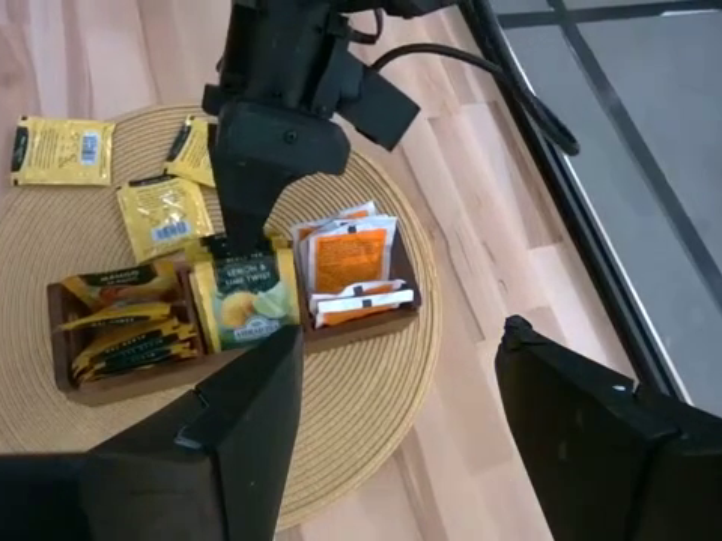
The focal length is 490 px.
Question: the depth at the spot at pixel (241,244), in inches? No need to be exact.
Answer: ~12 inches

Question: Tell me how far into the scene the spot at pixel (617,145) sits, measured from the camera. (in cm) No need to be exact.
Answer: ~173 centimeters

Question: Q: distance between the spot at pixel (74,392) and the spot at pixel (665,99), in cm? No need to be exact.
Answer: ~218 centimeters

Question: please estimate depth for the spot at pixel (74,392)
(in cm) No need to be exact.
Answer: ~31 centimeters

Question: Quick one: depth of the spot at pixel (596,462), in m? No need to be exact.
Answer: ~0.07 meters

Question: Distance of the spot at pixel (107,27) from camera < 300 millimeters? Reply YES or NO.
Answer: NO

